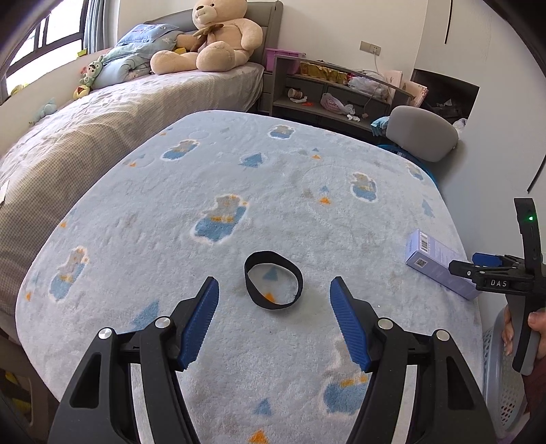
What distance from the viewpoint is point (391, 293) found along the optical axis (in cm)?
21.2

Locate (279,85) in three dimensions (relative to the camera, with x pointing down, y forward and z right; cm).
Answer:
(-94.3, 110.0, 3.7)

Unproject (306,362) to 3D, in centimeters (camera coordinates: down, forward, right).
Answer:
(11.4, 15.8, 2.8)

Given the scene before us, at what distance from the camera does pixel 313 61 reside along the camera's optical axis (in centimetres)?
86.2

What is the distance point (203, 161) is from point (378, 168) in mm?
357

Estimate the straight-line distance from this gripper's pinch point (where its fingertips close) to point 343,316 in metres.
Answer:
0.050

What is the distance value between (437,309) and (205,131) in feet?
1.769

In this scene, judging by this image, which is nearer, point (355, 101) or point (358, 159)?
point (358, 159)

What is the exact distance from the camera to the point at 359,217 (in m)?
0.288

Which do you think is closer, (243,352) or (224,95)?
(243,352)

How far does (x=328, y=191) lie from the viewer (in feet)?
1.048

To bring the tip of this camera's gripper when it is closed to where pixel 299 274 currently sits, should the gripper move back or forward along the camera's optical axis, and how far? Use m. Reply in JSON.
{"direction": "forward", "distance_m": 0.068}

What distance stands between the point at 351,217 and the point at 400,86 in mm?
1431

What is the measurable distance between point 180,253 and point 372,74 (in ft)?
5.587

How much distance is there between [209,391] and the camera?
13.2 centimetres

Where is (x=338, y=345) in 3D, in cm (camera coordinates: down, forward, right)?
(10.5, 17.1, 6.0)

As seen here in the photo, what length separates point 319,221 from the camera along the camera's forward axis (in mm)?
272

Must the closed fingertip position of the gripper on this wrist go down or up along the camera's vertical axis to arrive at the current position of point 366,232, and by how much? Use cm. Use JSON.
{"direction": "up", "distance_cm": 3.6}

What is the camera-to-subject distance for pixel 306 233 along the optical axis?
0.839ft

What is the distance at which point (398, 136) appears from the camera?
74.4cm

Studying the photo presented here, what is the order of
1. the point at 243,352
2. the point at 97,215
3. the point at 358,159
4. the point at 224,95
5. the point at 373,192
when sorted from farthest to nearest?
the point at 224,95 > the point at 358,159 > the point at 373,192 > the point at 97,215 > the point at 243,352

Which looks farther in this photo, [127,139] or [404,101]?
[404,101]

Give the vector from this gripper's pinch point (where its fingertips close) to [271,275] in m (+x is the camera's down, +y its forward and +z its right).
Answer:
(0.008, 0.083, -0.003)

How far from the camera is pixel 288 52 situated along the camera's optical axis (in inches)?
40.52

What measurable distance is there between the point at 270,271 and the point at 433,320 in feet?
0.710

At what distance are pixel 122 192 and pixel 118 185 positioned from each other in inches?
1.05

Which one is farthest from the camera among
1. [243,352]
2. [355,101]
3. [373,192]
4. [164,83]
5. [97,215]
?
[355,101]
